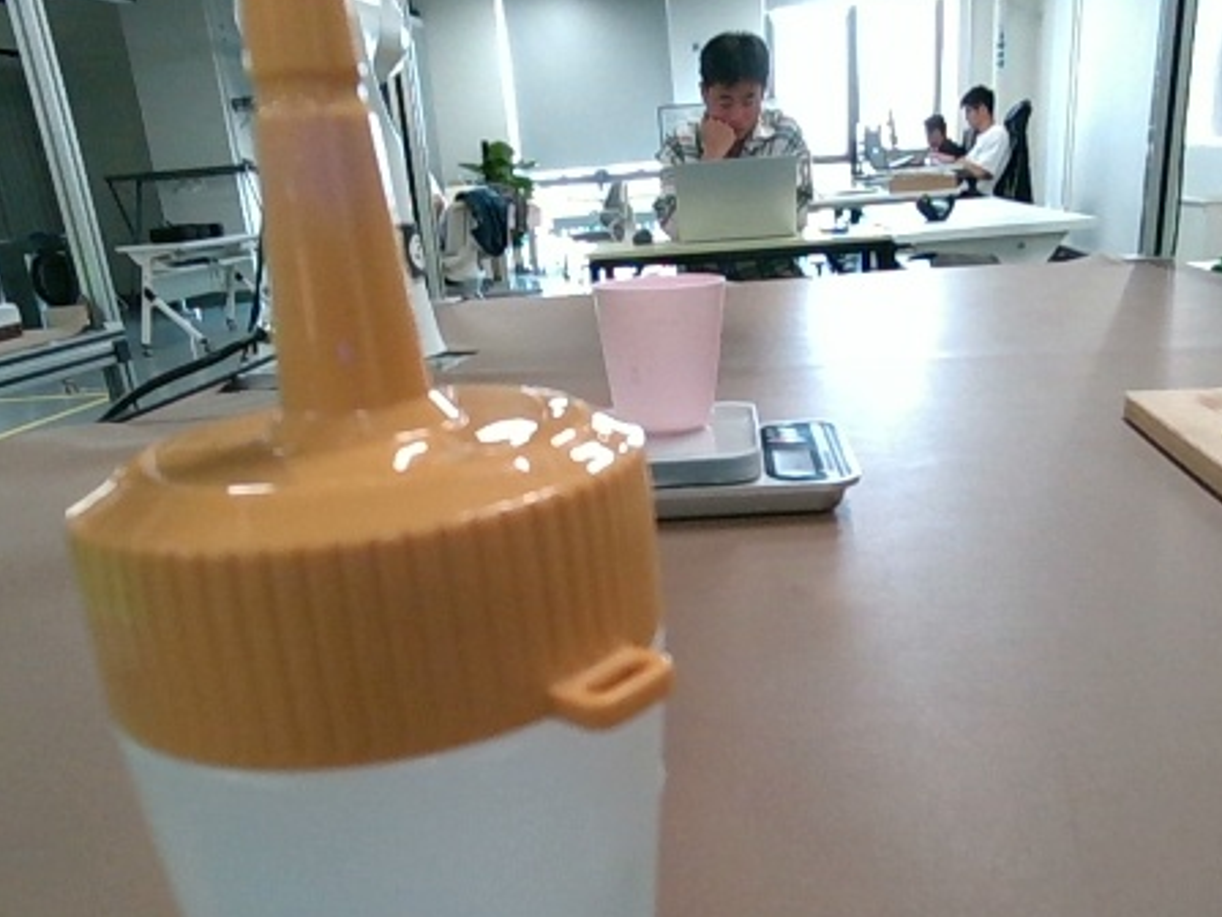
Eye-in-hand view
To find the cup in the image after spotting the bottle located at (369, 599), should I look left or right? right
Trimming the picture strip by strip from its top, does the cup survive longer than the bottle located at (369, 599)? no
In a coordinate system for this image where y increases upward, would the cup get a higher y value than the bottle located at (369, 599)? yes
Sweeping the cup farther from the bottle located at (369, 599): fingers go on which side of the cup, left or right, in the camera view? left
